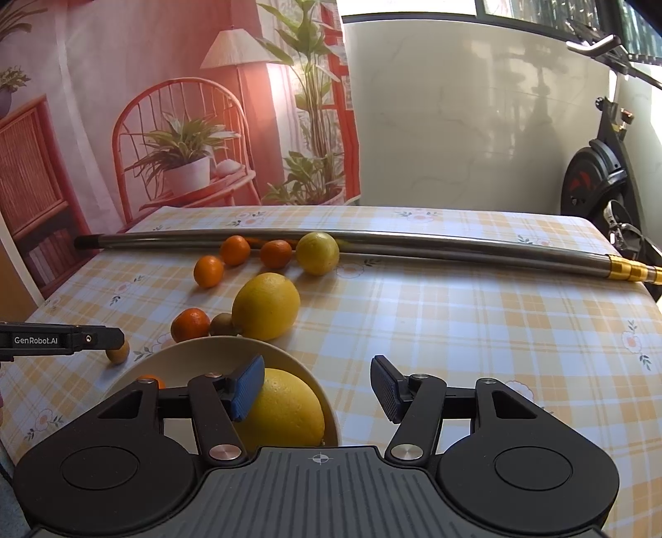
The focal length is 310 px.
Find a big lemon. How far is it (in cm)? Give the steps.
Pixel: (318, 253)
Endpoints: (305, 235), (329, 270)
Apparent span = √((329 - 305)² + (270 - 235)²) = 42 px
Actual span ≈ 4.5 cm
Depth = focal length · actual span / apparent span = 310 · 4.5 / 42 = 33.2 cm
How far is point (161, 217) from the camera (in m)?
0.606
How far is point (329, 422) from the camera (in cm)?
17.2
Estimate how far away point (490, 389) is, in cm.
7.9
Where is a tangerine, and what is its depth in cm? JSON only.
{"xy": [191, 324], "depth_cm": 25.9}
